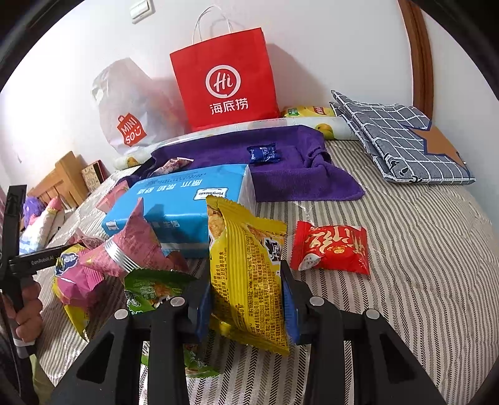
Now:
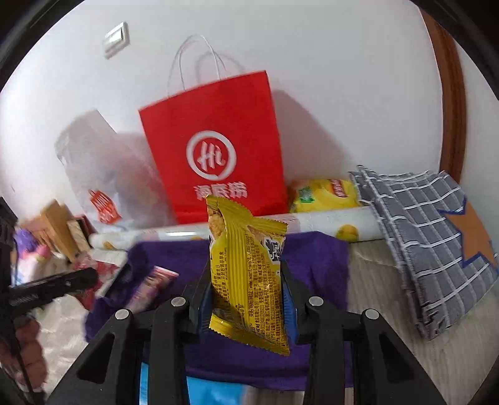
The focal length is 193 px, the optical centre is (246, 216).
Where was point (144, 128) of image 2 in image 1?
[173, 66]
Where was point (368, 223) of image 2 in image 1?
[340, 124]
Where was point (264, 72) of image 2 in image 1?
[260, 28]
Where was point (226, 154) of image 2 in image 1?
[234, 79]
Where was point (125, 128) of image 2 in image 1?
[149, 74]
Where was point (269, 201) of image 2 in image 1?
[264, 111]
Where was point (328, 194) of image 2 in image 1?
[311, 112]
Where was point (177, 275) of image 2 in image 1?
[194, 160]
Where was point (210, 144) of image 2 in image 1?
[223, 73]
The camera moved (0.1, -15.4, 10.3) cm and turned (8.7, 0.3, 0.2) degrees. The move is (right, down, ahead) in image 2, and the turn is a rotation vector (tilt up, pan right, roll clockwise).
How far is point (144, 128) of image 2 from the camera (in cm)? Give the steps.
In image 1: (173, 66)
Lens distortion: too large to triangulate
Depth ≈ 28.4 cm
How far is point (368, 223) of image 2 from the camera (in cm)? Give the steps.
In image 1: (340, 124)
Lens distortion: too large to triangulate
Depth ≈ 26.7 cm
